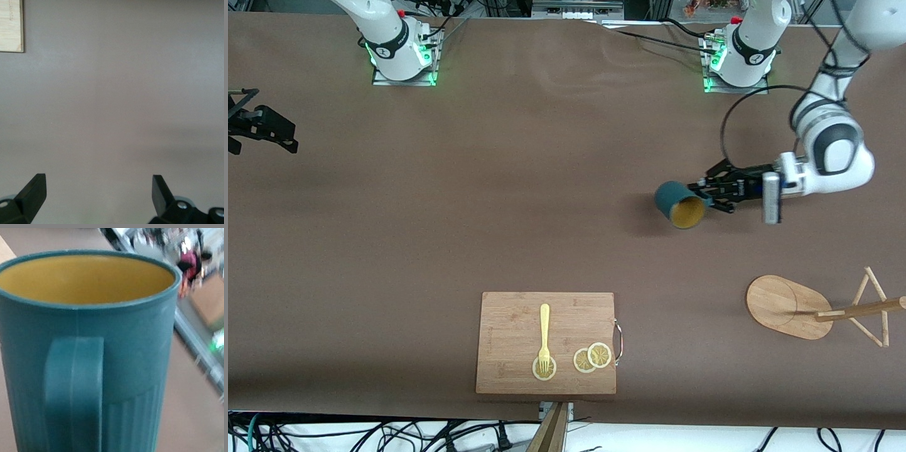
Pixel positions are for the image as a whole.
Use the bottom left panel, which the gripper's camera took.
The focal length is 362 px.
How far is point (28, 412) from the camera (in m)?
0.142
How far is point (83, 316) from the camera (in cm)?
11.7
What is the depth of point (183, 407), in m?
1.060
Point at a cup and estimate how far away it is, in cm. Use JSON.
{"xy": [85, 373], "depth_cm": 11.0}
